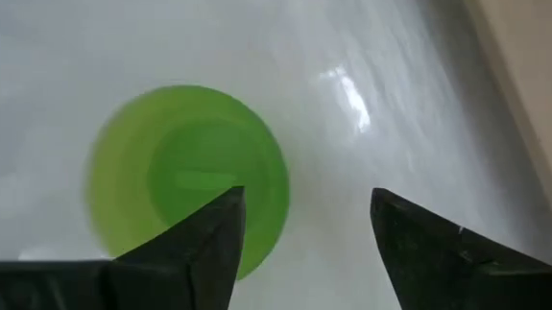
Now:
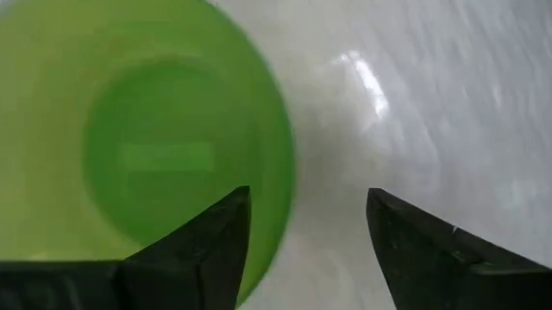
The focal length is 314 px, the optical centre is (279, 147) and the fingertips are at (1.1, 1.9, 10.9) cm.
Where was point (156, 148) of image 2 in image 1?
[197, 176]
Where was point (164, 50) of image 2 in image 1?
[199, 114]
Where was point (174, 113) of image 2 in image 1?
[209, 153]
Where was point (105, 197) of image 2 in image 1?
[162, 206]
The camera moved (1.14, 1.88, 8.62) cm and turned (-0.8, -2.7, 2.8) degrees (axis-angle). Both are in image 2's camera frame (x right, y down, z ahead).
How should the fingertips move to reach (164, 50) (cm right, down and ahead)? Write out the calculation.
In image 1: (199, 114)
Lens distortion: small
With the camera's turn undone = (199, 114) rotated by (0.8, 2.7, -2.8) degrees = (213, 113)
Parallax in y = 113 - 50 = 63 px
Pixels from centre = 113 - 147 = -34 px
Depth = (focal length * move down - pixels from centre * move ahead) / parallax = (314 * 1.88 - (-34) * 8.62) / 63 = (590.32 - (-293.08)) / 63 = 883.4 / 63 = 14.0 cm
Right of the camera = (x - centre x) * depth / focal length = (164 - 279) * 14.0 / 314 = -5.1 cm
Down from the camera = (y - centre y) * depth / focal length = (50 - 147) * 14.0 / 314 = -4.3 cm
Offset = (right, down, depth) - fingertips = (-5.1, -4.3, 14.0) - (1.1, 1.9, 10.9) = (-6.2, -6.2, 3.1) cm
Would closing now pinch that exact spot? no
